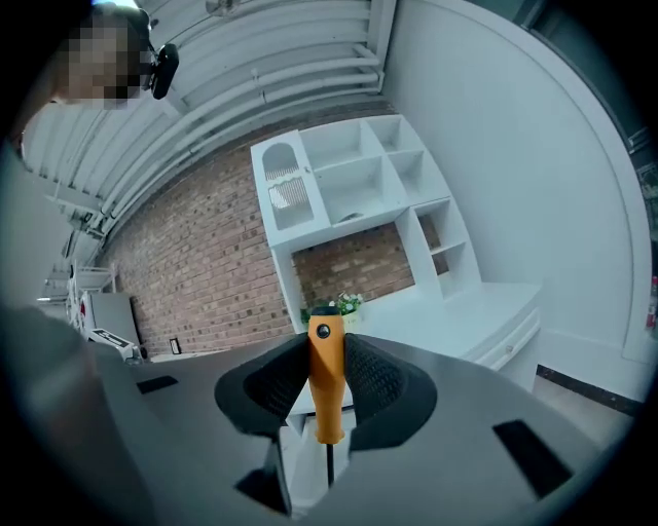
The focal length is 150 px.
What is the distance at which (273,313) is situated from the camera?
0.98 meters

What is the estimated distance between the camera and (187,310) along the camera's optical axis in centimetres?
100.4

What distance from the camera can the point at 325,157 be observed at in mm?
968

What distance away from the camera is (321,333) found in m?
0.10

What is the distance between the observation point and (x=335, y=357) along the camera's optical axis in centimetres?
9.7

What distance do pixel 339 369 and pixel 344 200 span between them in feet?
3.21

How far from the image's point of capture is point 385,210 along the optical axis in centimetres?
69.6

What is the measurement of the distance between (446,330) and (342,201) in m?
0.89

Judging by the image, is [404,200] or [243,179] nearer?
[404,200]

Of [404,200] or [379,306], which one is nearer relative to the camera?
[404,200]

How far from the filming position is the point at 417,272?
80.7 centimetres

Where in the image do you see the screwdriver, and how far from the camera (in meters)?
[327, 375], 0.094 meters

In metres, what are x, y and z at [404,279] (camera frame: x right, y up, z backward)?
(0.507, -0.135, -0.956)

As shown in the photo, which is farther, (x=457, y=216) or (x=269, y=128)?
(x=269, y=128)

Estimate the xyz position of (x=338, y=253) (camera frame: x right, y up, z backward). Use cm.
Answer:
(7.2, 4.1, -99.1)

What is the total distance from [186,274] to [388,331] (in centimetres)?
152.4

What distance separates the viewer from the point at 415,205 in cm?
69.3

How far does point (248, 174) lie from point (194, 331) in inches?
54.09
